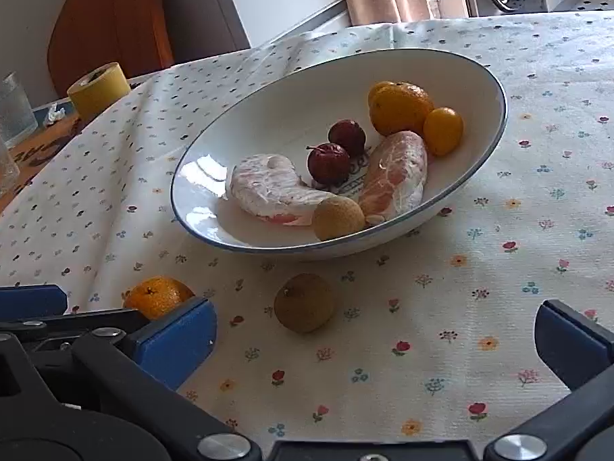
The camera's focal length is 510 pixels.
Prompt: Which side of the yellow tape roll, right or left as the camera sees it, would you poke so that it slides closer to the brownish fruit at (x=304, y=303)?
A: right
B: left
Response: B

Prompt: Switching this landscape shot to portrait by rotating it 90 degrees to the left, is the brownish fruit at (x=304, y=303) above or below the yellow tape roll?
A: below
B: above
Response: B

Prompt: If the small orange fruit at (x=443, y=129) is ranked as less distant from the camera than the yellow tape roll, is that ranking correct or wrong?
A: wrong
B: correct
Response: B

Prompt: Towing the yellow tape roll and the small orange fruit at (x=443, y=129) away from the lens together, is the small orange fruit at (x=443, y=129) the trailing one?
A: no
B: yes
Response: B

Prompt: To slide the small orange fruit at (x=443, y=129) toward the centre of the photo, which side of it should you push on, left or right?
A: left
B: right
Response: B

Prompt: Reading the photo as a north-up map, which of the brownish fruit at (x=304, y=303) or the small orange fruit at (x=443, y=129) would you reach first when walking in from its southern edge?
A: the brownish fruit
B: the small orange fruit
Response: A

